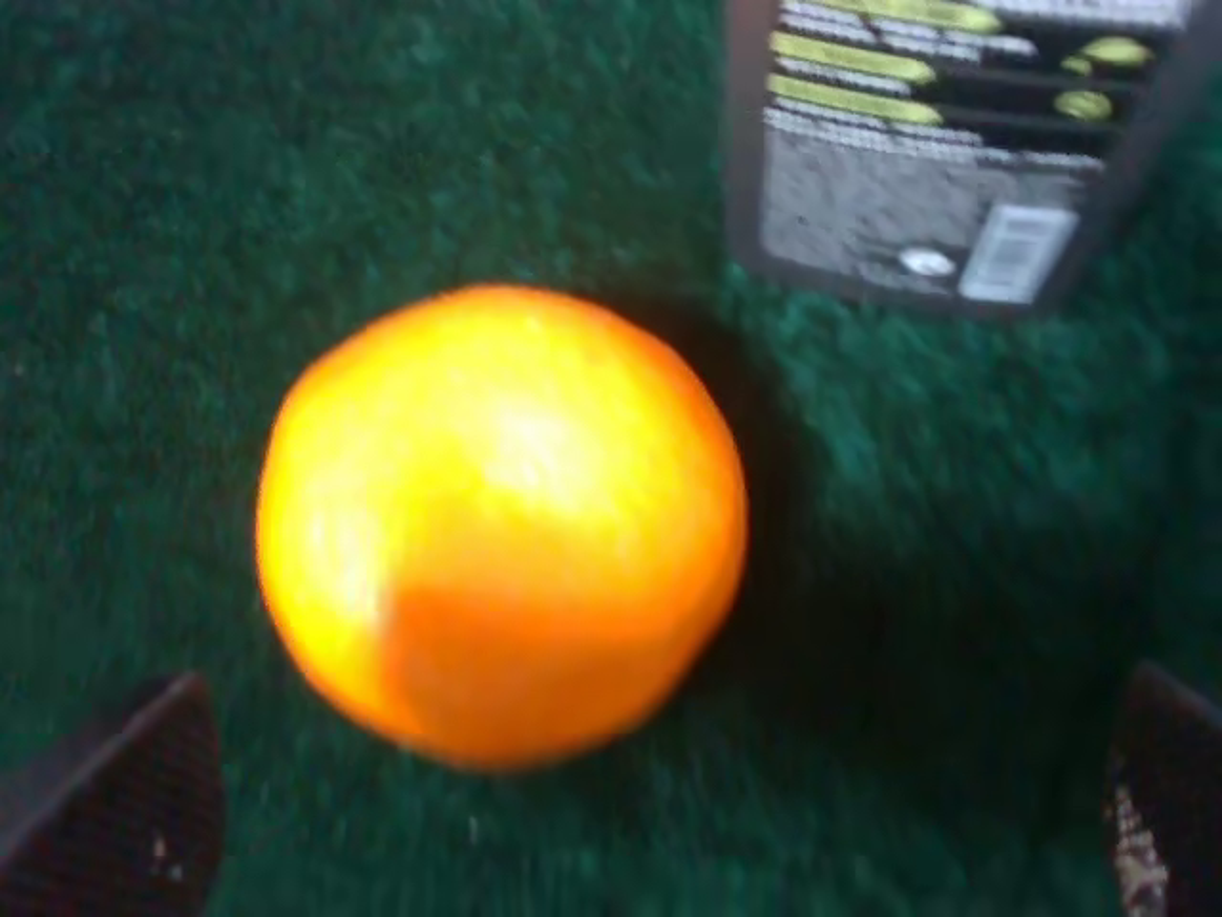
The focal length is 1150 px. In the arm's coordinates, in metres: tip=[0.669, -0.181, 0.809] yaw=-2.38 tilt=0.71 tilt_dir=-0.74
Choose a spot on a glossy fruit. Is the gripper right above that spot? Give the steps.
Glossy fruit: pixel (503, 520)
Spot straight below the gripper: (668, 779)
Gap right in the picture ≈ -0.021 m
Gap up in the picture ≈ 0.032 m
Picture right, in the arm's axes = (cos(yaw), sin(yaw)) = (cos(-2.38), sin(-2.38)) = (-0.724, -0.690)
Picture up, in the arm's axes = (-sin(yaw), cos(yaw)) = (0.690, -0.724)
Move = gap right × picture right + gap up × picture up = -0.021 × (-0.724, -0.690) + 0.032 × (0.690, -0.724) = (0.037, -0.009) m
Goal = tip + move = (0.669, -0.181) + (0.037, -0.009) = (0.706, -0.190) m
Distance to move = √(0.037² + (-0.009)²) = 0.038 m
Lined up (within 0.02 m)? 0.038 ≥ 0.02, so no
